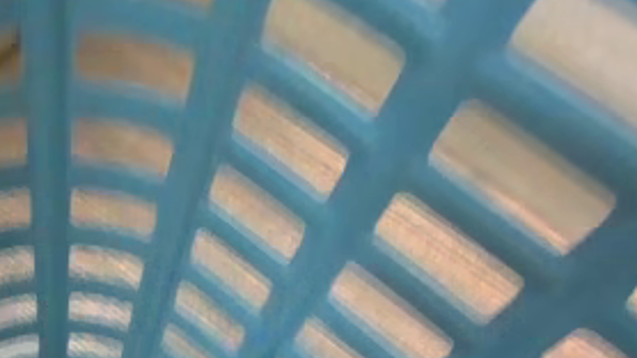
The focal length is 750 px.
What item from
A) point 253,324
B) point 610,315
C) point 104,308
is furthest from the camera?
point 104,308

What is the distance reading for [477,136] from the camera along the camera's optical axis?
0.117 m

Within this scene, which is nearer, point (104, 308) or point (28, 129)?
point (28, 129)

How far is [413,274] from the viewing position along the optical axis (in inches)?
5.49

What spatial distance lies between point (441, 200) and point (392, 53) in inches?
1.00

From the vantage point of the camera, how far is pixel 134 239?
7.10 inches

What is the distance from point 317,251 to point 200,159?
3.0 centimetres

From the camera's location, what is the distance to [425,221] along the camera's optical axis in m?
0.134

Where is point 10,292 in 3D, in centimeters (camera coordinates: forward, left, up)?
(19.1, 8.4, -3.1)

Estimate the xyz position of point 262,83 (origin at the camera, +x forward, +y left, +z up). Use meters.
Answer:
(0.133, 0.010, 0.017)

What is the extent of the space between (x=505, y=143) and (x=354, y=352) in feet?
0.213

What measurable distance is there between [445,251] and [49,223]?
97 mm

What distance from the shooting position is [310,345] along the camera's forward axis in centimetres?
17.0

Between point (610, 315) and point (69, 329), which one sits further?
point (69, 329)

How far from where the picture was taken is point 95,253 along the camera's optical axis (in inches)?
7.36

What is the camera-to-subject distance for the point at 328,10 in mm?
118

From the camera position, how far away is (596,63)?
10.2 centimetres

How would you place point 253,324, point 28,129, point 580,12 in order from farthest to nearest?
point 253,324 > point 28,129 > point 580,12

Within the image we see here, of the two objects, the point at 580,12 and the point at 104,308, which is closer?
the point at 580,12

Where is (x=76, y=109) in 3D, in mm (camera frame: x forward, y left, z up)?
(149, 50, 15)

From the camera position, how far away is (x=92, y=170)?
16.3 cm

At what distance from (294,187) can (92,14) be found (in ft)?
0.162

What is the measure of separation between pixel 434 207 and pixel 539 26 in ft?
0.116
